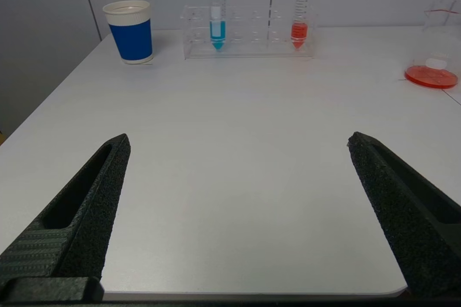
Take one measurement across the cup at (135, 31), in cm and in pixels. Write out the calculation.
Actual span ≈ 6.5 cm
Endpoints: (112, 33), (150, 31)
Span in the image = sqrt((150 - 112)^2 + (33 - 31)^2) = 38 px
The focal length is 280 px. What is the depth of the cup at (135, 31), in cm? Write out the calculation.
Depth = focal length * actual span / span in the image = 280 * 6.5 / 38 = 47.9 cm
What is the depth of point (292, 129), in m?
0.354
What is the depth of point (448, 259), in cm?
6.7
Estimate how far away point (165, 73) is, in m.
0.483
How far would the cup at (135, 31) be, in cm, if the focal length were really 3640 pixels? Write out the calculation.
Depth = focal length * actual span / span in the image = 3640 * 6.5 / 38 = 622.6 cm
